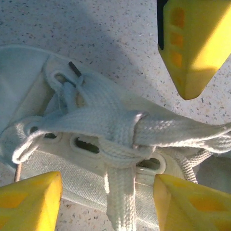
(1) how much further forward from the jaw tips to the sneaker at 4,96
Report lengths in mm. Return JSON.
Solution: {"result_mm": 43}
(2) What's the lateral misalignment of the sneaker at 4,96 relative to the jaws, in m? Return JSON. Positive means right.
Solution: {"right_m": -0.067}
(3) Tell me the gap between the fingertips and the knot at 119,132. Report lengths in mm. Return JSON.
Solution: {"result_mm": 29}
